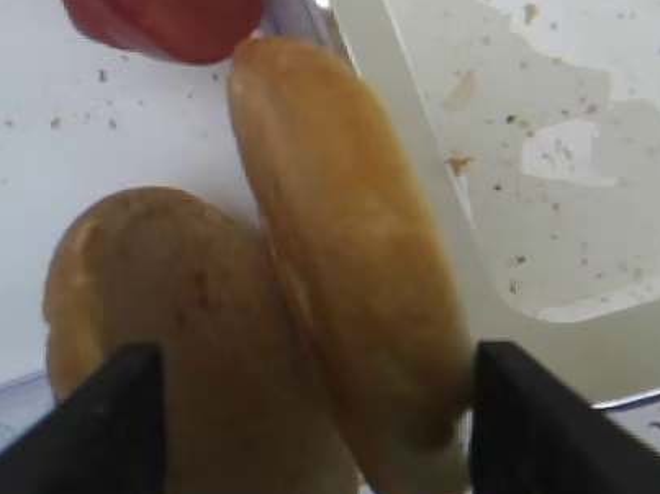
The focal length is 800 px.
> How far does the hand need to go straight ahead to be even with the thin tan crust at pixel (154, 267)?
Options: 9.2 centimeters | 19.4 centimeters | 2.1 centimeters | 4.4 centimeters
2.1 centimeters
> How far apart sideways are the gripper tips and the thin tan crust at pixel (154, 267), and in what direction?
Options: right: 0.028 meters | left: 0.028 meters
left: 0.028 meters
